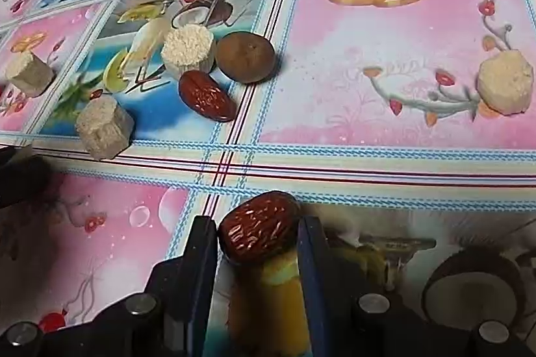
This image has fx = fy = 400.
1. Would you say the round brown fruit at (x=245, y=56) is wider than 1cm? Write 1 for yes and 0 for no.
1
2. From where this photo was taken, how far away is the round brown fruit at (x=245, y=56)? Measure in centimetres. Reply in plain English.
Roughly 16.6cm.
